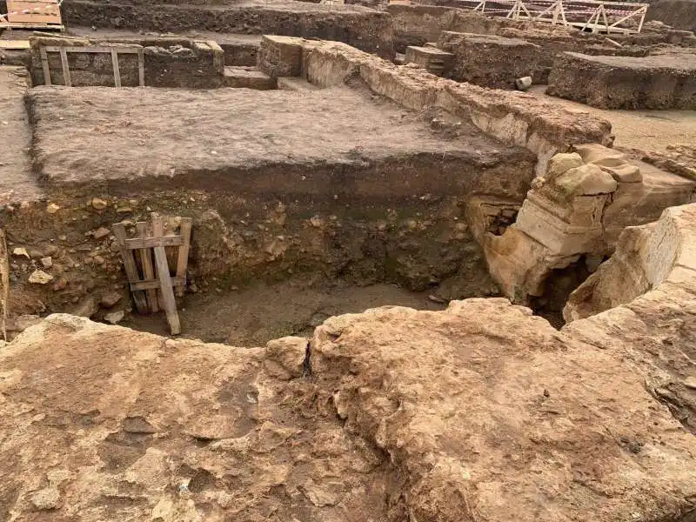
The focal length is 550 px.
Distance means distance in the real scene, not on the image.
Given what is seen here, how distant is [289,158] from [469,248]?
2049mm

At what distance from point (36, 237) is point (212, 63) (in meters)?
5.56

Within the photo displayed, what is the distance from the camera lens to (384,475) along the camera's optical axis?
1811 mm

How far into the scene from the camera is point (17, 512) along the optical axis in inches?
63.1

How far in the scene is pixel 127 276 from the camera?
15.7ft

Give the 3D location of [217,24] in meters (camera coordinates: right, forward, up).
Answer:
(-3.14, 13.08, 5.66)

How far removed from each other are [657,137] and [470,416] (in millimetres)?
7654

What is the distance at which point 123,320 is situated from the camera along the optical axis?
4820 mm

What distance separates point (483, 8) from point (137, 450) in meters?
19.7

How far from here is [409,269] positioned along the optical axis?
5574mm

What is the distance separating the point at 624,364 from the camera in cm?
220

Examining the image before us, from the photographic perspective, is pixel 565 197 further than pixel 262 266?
No

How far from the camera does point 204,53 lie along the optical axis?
29.2ft

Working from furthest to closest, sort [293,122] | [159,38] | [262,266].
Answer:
1. [159,38]
2. [293,122]
3. [262,266]

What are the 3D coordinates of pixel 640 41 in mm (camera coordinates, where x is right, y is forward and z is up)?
(7867, 14664, 5904)

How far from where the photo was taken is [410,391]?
1.91 m

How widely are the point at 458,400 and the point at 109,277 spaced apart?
3.77 m

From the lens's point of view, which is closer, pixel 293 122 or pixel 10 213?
pixel 10 213

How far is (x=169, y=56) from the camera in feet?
28.9

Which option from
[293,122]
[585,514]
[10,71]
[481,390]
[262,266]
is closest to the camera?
[585,514]

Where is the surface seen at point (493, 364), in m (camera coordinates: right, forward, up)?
(0.56, 2.11, -0.40)

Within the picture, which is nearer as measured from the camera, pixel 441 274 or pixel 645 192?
pixel 645 192

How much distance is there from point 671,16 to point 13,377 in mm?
23291
